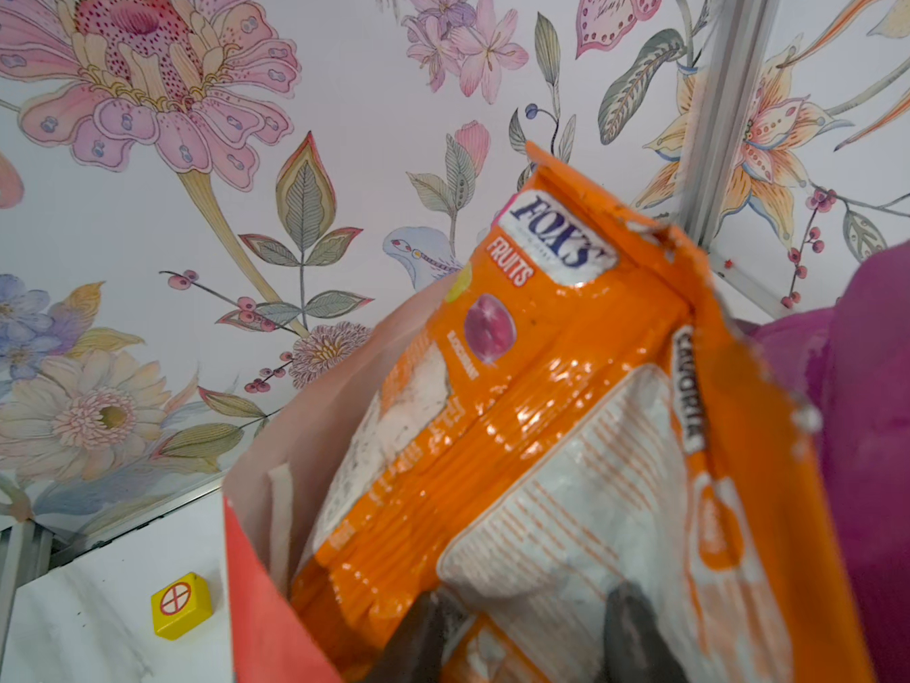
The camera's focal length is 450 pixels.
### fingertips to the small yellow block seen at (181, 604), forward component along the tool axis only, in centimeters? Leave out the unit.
15.5

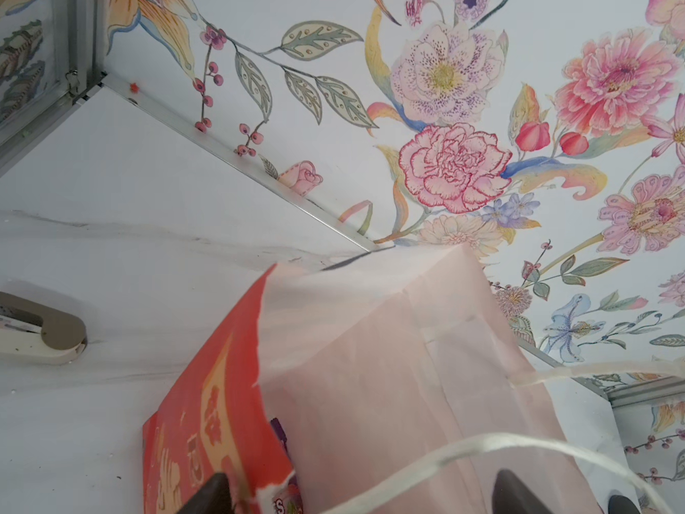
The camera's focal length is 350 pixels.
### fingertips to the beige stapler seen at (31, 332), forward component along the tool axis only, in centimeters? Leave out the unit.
15.0

